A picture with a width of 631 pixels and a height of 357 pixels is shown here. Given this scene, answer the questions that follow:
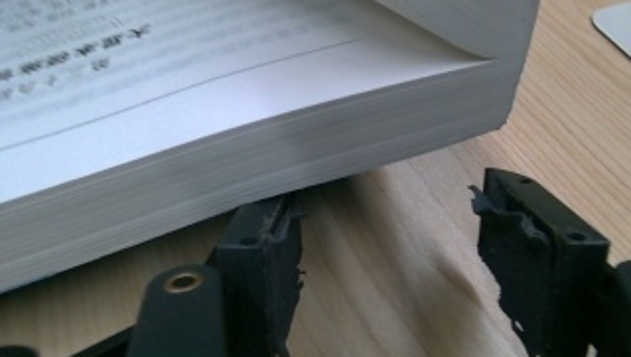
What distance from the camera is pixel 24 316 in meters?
0.110

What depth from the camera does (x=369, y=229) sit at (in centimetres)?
12.1

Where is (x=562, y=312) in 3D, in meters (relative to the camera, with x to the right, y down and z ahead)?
(0.041, 0.022, 0.067)

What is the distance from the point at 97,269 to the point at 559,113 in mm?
151

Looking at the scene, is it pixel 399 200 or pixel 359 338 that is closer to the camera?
pixel 359 338

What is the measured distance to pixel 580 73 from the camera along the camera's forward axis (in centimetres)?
15.3

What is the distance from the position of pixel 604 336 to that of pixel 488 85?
0.186 ft

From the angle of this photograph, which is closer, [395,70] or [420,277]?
[395,70]

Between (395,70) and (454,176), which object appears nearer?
(395,70)

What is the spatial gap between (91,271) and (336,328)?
65 mm

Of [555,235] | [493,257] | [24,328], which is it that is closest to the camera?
[555,235]

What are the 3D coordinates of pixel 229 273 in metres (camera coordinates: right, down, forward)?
(-0.013, 0.015, 0.067)

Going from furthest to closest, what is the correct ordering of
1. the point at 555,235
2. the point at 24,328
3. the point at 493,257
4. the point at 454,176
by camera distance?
1. the point at 454,176
2. the point at 24,328
3. the point at 493,257
4. the point at 555,235

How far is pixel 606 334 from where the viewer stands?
0.062 meters

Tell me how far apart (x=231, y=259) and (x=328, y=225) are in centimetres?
5.7

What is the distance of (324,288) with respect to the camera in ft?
0.367

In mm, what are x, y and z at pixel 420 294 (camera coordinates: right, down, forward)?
(28, 30, 110)

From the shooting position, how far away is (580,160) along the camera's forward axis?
5.19 inches

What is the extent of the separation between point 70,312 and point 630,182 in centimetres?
16.3

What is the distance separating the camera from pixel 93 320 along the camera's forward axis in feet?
0.356

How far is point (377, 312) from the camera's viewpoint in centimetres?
10.8

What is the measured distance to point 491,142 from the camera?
0.136 metres

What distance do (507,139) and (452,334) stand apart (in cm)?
6.8
